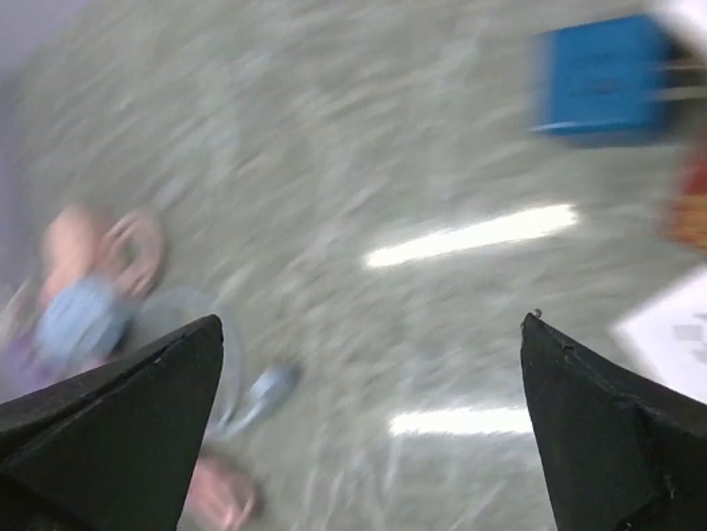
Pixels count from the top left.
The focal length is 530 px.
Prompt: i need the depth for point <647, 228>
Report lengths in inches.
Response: About 12.3 in

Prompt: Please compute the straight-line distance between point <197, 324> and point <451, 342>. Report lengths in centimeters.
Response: About 28.7 cm

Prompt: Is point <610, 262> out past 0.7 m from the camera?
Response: No

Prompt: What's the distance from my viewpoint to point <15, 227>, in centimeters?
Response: About 87.1 cm

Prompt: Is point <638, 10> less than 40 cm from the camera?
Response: Yes

